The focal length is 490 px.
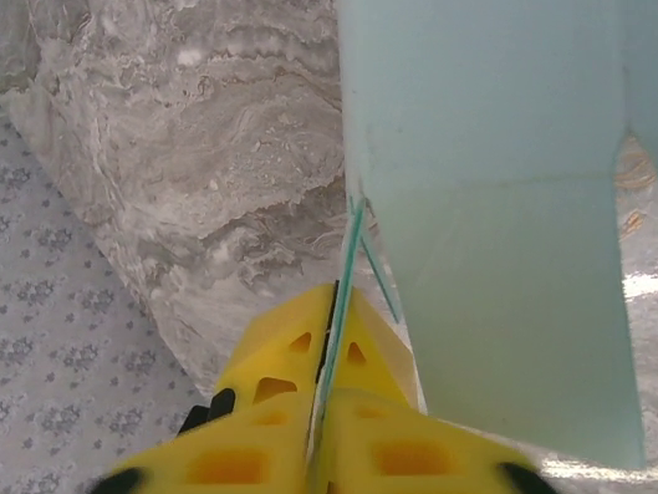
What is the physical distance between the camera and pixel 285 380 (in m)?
0.13

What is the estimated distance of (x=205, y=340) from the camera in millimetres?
622

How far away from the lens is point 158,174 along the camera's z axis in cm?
49.8

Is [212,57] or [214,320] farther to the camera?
[214,320]

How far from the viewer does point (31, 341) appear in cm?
67.0

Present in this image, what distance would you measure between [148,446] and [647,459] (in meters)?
0.64

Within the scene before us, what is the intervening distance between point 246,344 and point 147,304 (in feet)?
2.01

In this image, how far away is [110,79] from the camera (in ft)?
1.53

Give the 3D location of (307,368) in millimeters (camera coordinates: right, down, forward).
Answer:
(-5, 31, 124)

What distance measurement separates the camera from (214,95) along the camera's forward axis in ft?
1.25

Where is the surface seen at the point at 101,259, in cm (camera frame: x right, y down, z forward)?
(-36.0, 2.0, 75.7)

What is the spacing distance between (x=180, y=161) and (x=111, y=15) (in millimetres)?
140

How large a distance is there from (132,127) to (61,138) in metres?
0.19

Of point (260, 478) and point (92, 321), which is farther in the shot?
point (92, 321)

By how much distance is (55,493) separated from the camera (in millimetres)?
631

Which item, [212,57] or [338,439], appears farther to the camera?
[212,57]

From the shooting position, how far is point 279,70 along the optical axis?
325 millimetres
